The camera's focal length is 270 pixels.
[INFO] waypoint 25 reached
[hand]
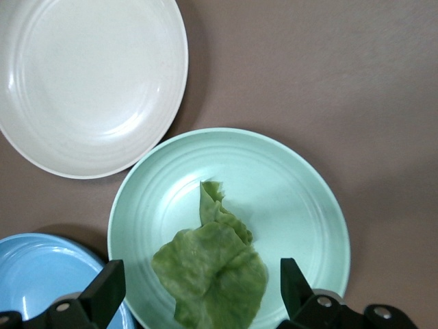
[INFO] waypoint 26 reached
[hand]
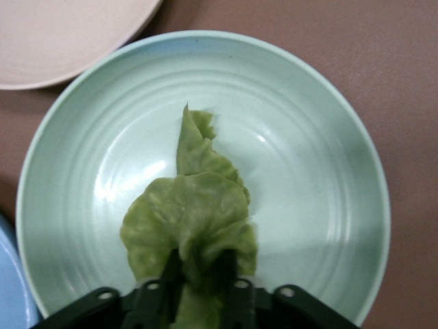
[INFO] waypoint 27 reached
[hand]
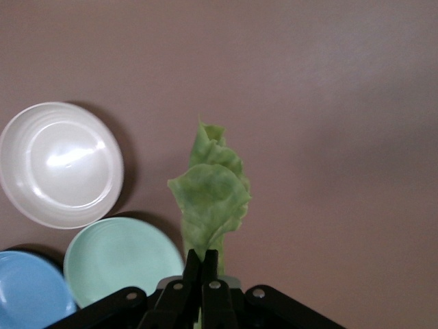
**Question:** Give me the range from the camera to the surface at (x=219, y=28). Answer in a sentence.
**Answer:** Relative to the camera, the surface at (x=219, y=28) sits at a depth of 37.8 centimeters.

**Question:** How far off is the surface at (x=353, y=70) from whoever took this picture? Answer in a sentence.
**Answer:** From the lens, the surface at (x=353, y=70) is about 37.7 centimeters away.

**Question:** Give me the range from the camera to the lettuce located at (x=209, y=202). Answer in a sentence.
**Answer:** Seen from the camera, the lettuce located at (x=209, y=202) lies at a depth of 13.9 centimeters.

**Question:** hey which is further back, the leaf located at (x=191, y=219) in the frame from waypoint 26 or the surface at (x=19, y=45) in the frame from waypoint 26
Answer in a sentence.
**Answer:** Between the leaf located at (x=191, y=219) in the frame from waypoint 26 and the surface at (x=19, y=45) in the frame from waypoint 26, the greater distance from the camera belongs to the surface at (x=19, y=45) in the frame from waypoint 26.

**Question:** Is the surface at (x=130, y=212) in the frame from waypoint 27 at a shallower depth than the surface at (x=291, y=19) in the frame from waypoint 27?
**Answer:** No.

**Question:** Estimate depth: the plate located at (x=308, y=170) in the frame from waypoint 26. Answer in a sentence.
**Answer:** Measured from the camera, the plate located at (x=308, y=170) in the frame from waypoint 26 is 14.9 centimeters away.

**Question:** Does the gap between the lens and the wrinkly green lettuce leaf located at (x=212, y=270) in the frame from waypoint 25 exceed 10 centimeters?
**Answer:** Yes.

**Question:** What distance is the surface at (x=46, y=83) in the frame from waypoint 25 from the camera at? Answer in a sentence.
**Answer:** The range from the camera to the surface at (x=46, y=83) in the frame from waypoint 25 is 25.6 centimeters.

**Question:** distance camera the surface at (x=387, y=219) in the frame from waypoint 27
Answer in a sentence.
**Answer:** The distance from the camera to the surface at (x=387, y=219) in the frame from waypoint 27 is 41.0 centimeters.

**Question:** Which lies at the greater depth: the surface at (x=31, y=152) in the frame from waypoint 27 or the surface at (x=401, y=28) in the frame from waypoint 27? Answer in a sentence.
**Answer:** Of the surface at (x=31, y=152) in the frame from waypoint 27 and the surface at (x=401, y=28) in the frame from waypoint 27, the one farther from the camera is the surface at (x=31, y=152) in the frame from waypoint 27.

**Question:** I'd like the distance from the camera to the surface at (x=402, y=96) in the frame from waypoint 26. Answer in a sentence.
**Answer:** From where the picture was taken, the surface at (x=402, y=96) in the frame from waypoint 26 is about 15.3 centimeters away.

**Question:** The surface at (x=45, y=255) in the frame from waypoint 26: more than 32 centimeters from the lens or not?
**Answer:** No.

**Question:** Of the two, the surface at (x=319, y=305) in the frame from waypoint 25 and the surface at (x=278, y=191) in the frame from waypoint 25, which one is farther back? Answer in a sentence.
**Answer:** Between the surface at (x=319, y=305) in the frame from waypoint 25 and the surface at (x=278, y=191) in the frame from waypoint 25, the one lying at greater depth is the surface at (x=278, y=191) in the frame from waypoint 25.

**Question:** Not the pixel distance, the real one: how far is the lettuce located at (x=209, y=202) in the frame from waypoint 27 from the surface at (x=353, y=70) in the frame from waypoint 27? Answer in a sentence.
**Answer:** distance from the lettuce located at (x=209, y=202) in the frame from waypoint 27 to the surface at (x=353, y=70) in the frame from waypoint 27 is roughly 34.6 centimeters

